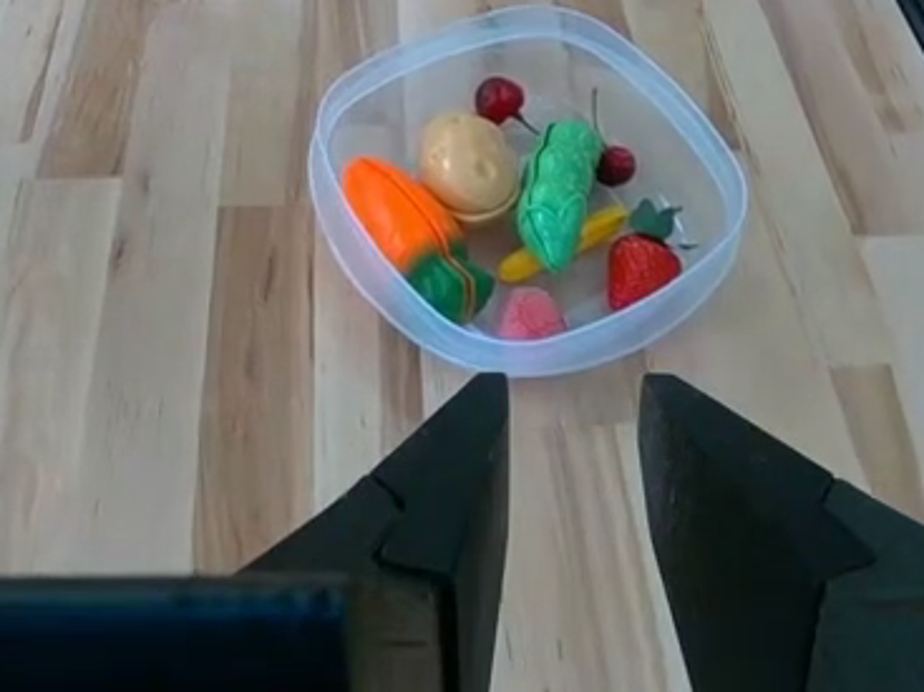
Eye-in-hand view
If this photo were printed on thin paper and viewed through the back against a light, would the green cucumber appear to the left or right of the orange carrot?
A) right B) left
Answer: B
If this photo were flipped top-to-bottom, which side of the orange carrot would the green cucumber be on: left or right?
A) left B) right
Answer: B
